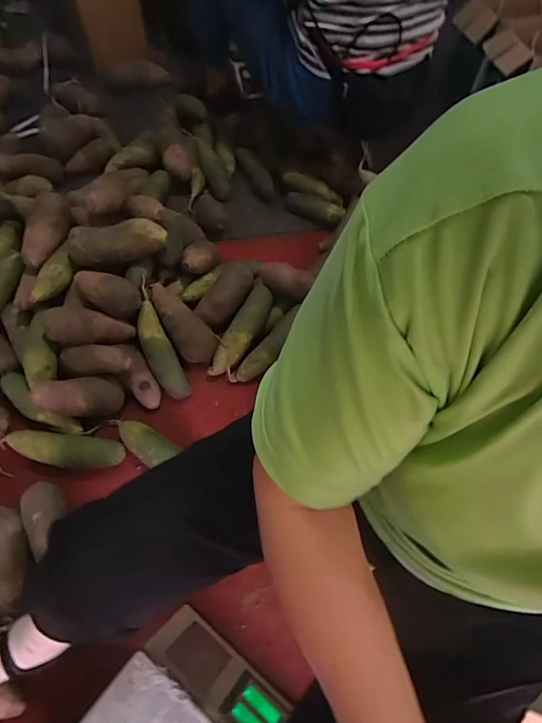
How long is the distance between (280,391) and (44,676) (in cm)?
65.3

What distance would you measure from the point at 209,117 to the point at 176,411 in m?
0.919

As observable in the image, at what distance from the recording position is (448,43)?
1318 mm

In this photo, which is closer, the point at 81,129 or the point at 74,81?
the point at 81,129

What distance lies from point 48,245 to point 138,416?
393 mm

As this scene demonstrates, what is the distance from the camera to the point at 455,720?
1.014 feet

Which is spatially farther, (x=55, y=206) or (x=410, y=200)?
(x=55, y=206)

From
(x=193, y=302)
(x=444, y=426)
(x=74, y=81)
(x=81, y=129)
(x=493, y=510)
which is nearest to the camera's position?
(x=444, y=426)

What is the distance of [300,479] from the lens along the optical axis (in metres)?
0.269

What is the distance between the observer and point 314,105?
3.374 feet

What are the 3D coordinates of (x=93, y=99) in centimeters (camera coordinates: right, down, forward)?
(-54.8, -80.8, 136.8)

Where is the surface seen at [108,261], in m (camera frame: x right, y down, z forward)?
(-0.329, -0.200, 0.882)

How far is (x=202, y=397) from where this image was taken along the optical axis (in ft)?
2.898

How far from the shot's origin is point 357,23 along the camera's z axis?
0.846 meters

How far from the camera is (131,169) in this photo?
116.3 centimetres

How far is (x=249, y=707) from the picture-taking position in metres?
0.593

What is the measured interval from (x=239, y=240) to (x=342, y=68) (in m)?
0.416

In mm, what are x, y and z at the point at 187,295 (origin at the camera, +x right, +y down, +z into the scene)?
(-185, -145, 957)

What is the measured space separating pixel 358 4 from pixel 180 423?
0.859 metres

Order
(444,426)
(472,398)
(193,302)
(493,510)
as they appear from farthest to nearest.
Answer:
(193,302)
(493,510)
(444,426)
(472,398)

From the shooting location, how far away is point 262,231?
3.662 ft

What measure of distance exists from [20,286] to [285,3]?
31.31 inches

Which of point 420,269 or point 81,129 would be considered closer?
point 420,269
